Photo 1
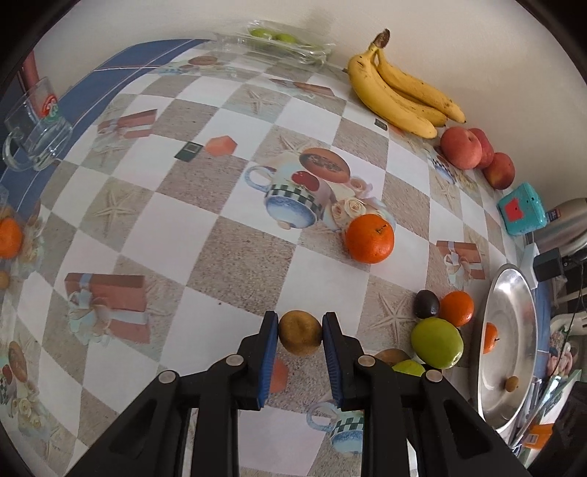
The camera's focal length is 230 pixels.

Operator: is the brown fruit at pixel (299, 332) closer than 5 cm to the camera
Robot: no
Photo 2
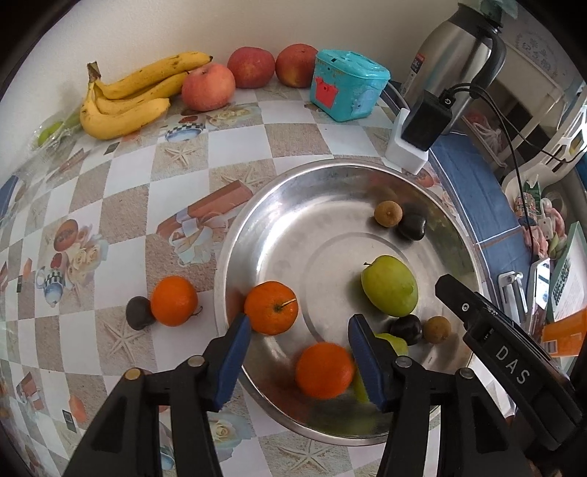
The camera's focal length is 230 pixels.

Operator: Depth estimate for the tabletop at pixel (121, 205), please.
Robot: 17.7 cm
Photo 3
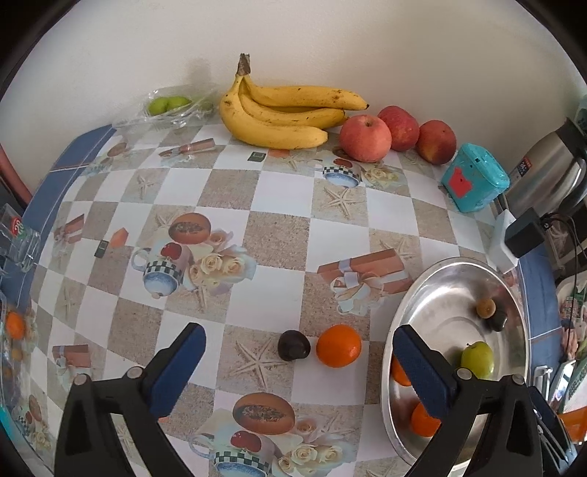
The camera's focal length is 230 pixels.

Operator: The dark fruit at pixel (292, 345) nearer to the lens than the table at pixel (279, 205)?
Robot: yes
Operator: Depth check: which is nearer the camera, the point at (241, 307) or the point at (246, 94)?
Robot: the point at (241, 307)
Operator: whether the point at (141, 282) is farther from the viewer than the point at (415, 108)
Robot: no
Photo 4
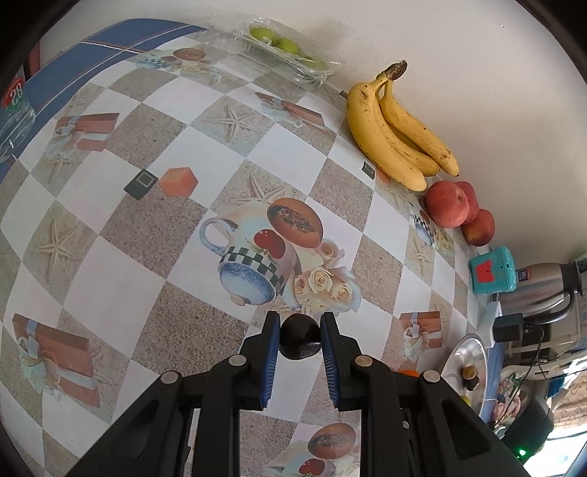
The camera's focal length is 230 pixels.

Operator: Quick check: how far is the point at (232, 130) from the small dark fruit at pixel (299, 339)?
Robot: 18.8 cm
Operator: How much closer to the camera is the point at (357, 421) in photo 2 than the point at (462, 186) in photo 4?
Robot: 17.9 cm
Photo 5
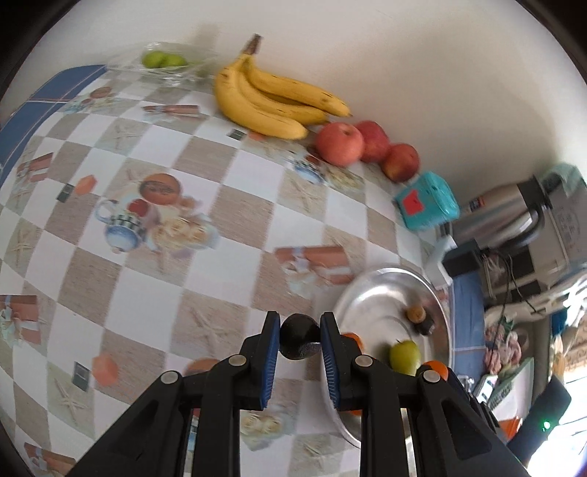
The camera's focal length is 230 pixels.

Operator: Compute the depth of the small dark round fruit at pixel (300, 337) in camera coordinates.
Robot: 11.3 cm
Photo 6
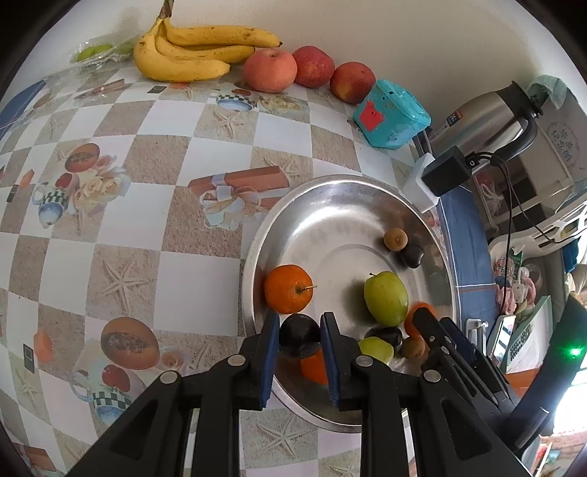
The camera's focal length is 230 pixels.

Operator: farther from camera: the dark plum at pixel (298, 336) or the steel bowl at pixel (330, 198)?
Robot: the steel bowl
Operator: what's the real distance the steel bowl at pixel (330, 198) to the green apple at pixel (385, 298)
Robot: 10.3 cm
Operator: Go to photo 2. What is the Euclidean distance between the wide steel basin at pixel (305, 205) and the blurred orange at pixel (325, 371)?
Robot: 13.4 cm
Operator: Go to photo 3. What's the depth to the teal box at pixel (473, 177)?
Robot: 22.5 cm
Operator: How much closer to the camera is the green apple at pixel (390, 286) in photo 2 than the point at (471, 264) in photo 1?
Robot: 7.2 cm
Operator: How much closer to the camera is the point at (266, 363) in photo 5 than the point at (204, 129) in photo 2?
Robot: 14.5 cm
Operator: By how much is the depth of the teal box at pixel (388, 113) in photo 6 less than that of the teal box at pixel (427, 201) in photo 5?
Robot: 7.3 cm
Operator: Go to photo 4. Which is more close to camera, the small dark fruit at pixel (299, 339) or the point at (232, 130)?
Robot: the small dark fruit at pixel (299, 339)
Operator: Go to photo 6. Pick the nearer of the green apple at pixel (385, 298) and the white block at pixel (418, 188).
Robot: the green apple
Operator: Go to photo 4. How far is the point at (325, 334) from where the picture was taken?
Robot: 9.8 cm
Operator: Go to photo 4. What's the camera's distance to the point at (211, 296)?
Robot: 14.6 cm
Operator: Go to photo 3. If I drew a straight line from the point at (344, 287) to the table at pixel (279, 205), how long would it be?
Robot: 11.3 cm
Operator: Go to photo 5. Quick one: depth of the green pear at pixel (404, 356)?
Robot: 22.6 cm
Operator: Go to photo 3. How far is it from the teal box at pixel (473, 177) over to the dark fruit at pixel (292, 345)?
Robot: 30.9 cm
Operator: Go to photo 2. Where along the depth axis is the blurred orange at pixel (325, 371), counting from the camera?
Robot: 12.8 cm
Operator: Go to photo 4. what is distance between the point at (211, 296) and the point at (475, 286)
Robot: 43.4 cm
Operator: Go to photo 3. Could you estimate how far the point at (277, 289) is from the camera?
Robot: 20.8 cm
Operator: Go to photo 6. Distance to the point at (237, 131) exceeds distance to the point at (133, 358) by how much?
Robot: 8.6 cm
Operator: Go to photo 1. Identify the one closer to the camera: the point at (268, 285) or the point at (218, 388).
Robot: the point at (218, 388)
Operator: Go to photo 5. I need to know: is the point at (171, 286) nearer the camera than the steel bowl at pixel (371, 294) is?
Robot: yes
